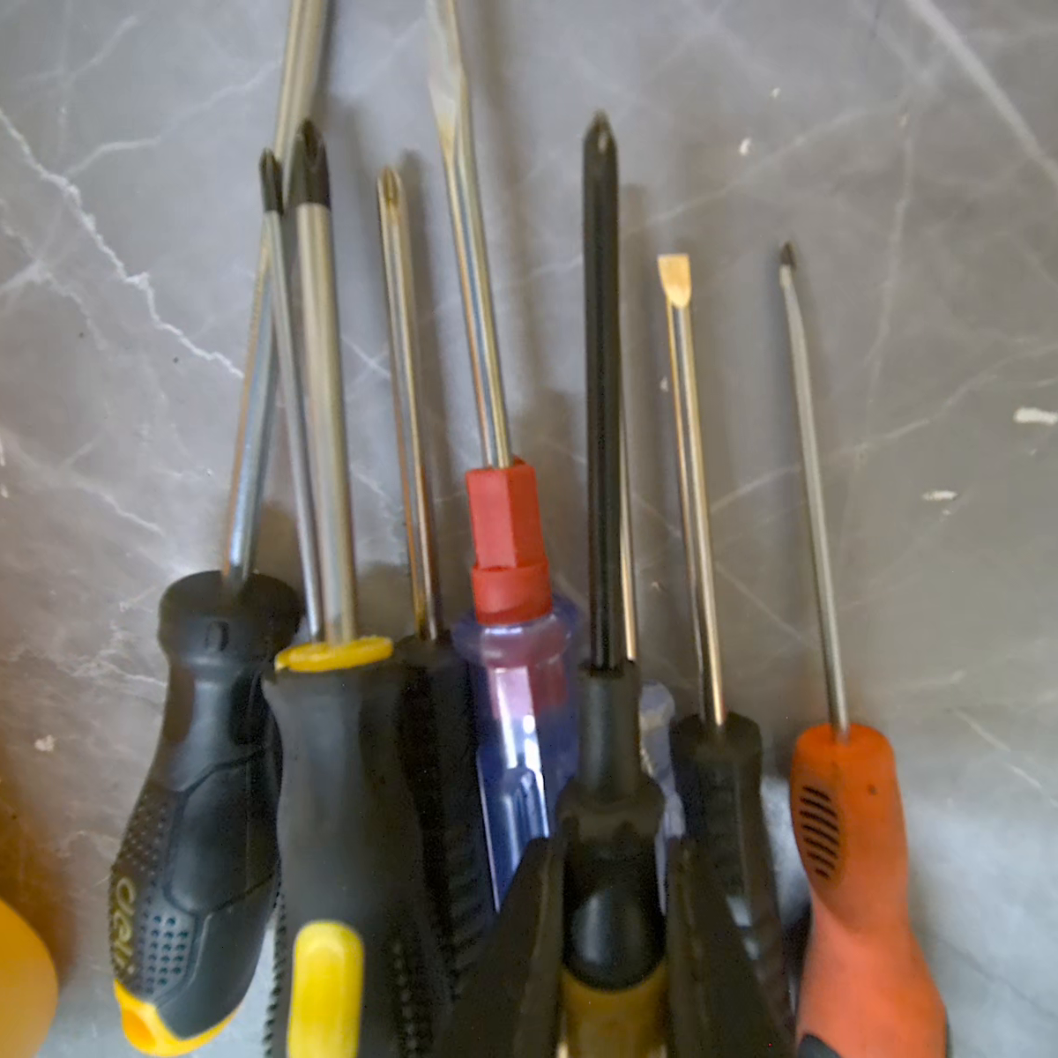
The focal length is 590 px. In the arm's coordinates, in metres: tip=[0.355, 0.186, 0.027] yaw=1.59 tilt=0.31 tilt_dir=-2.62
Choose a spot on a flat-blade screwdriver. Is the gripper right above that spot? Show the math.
Flat-blade screwdriver: at (516, 633)
Where the gripper would land: (612, 790)
Offset right in the picture ~ -0.014 m
Offset up in the picture ~ 0.035 m
Picture right, in the arm's axes = (cos(yaw), sin(yaw)) = (cos(1.59), sin(1.59)) = (-0.019, 1.000)
Picture up, in the arm's axes = (-sin(yaw), cos(yaw)) = (-1.000, -0.019)
Move = offset right * picture right + offset up * picture up = -0.014 * (-0.019, 1.000) + 0.035 * (-1.000, -0.019) = (-0.035, -0.015) m
New position = tip + move = (0.355, 0.186) + (-0.035, -0.015) = (0.320, 0.171) m
Length of the move = sqrt((-0.035)**2 + (-0.015)**2) = 0.038 m
Lined up (within 0.02 m)? 0.038 >= 0.02, so no
